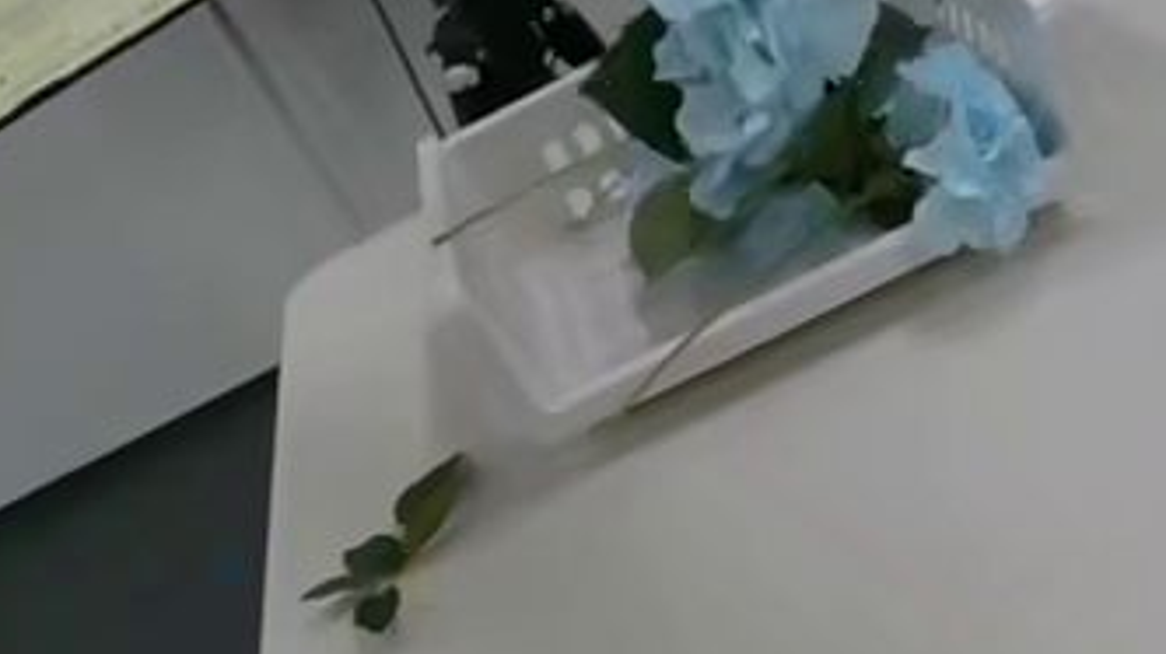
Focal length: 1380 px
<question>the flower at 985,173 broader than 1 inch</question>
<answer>Yes</answer>
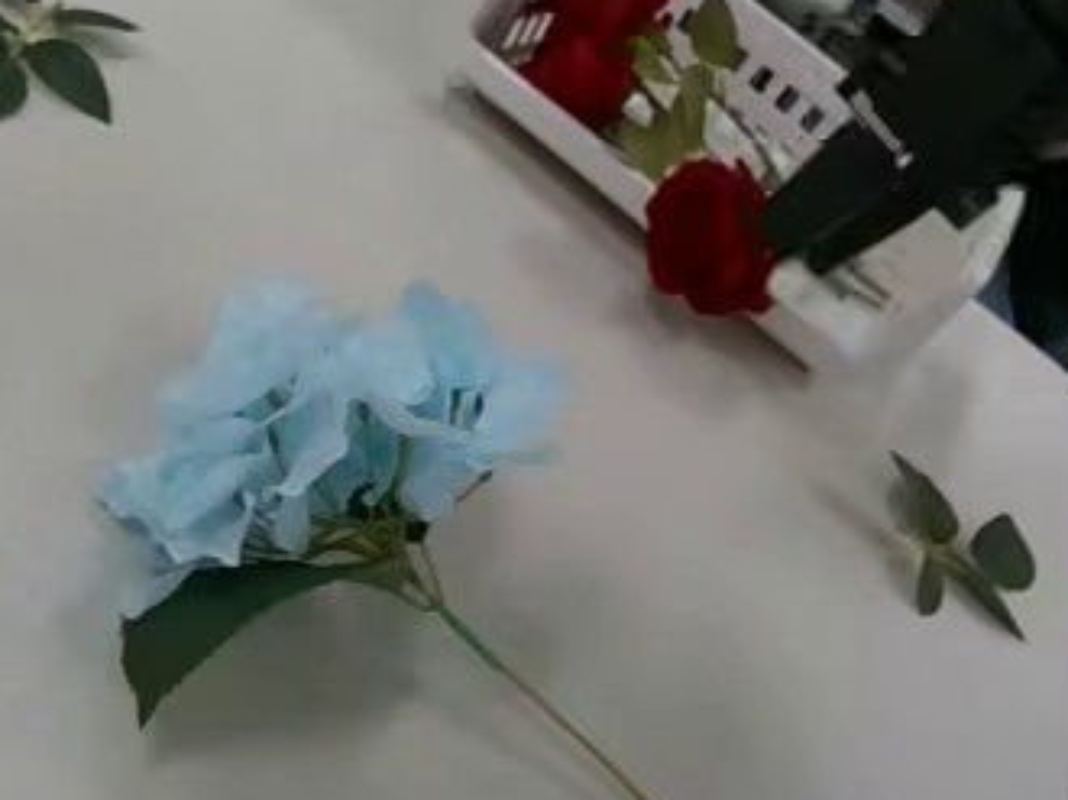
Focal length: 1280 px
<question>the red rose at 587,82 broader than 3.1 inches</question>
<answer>No</answer>
